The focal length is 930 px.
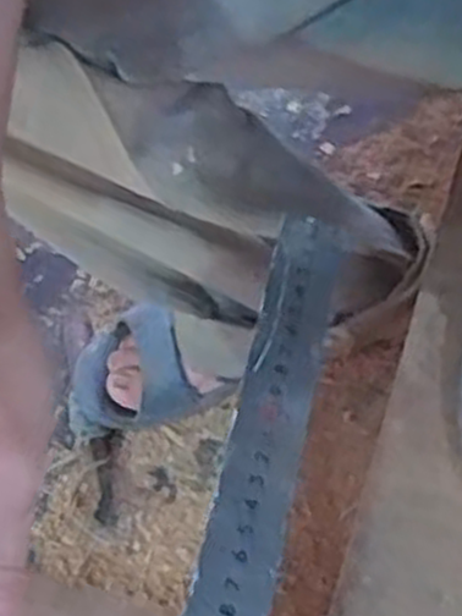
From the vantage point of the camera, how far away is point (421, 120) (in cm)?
86.1

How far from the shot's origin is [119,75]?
1.505 feet

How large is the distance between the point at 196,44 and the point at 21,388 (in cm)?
23.4

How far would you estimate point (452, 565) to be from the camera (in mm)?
430

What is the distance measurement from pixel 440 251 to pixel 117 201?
186 mm

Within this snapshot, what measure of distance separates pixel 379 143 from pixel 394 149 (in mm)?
14

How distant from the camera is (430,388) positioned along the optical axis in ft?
1.608

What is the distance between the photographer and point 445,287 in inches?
20.68

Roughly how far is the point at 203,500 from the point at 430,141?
0.399 m

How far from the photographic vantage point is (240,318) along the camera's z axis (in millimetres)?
624

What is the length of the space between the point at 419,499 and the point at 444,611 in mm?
57

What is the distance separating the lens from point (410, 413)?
0.482m

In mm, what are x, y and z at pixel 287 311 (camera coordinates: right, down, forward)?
(23, 2, 385)

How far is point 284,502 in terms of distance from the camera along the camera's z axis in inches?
13.30

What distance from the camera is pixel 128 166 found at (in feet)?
1.575

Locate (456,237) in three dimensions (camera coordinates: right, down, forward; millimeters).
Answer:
(129, -39, 540)

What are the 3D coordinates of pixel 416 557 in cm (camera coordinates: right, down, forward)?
(8.8, 11.9, 43.4)
